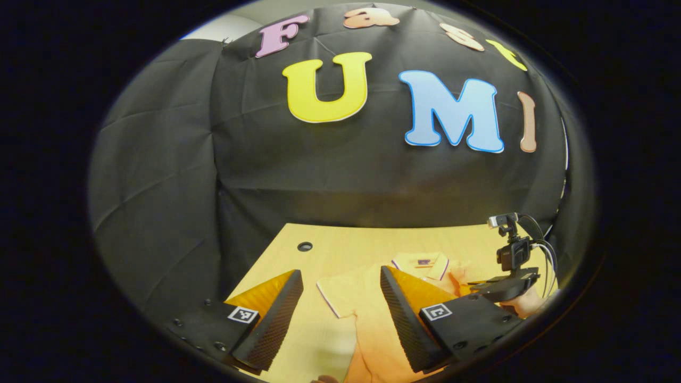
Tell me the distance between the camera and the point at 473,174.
Roughly 20.7in.
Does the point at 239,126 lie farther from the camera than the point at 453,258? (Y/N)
Y.
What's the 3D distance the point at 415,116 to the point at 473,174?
Roughly 13.9in.
